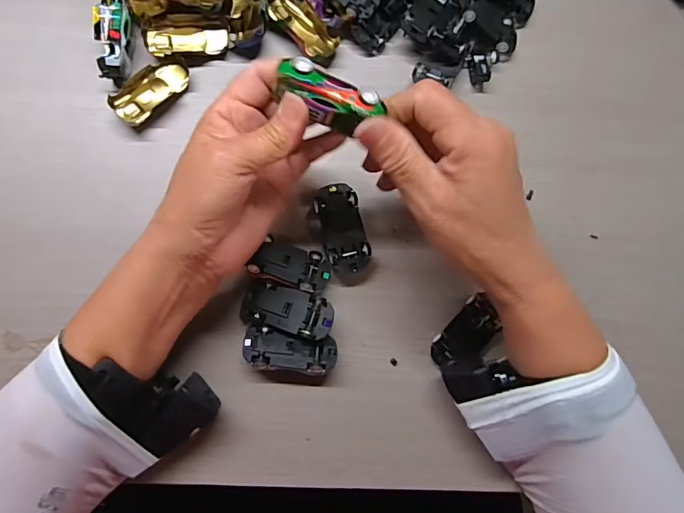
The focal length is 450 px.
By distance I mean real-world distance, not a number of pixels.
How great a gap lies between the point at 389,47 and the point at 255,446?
1.074 feet

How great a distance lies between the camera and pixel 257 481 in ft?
1.053

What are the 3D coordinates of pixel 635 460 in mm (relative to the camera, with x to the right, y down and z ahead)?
(170, 119, 279)

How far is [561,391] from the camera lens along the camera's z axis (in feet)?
0.887

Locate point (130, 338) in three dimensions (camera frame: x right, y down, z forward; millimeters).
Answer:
(-123, 48, 250)

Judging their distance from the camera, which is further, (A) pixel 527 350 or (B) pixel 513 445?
(B) pixel 513 445

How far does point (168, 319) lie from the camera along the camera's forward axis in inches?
10.41

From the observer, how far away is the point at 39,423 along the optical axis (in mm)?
236

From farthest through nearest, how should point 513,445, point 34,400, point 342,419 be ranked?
1. point 342,419
2. point 513,445
3. point 34,400

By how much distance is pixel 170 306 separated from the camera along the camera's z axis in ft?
0.858

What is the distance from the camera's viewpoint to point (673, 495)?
287 mm

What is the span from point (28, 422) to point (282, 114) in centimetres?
22.3

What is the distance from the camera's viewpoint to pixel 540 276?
0.841 ft

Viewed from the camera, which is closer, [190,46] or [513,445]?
[513,445]

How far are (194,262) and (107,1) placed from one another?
22.0 centimetres

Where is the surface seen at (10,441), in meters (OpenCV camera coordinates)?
(-0.185, 0.103, 0.234)

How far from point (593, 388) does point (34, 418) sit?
31.3 centimetres

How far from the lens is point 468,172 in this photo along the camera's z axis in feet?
0.793

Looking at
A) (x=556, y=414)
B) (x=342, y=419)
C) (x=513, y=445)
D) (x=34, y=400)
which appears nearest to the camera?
(x=34, y=400)

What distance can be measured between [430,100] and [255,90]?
0.099 m

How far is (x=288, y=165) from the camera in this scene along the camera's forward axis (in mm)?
295

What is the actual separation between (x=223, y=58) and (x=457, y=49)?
181 millimetres

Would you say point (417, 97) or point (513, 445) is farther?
point (513, 445)
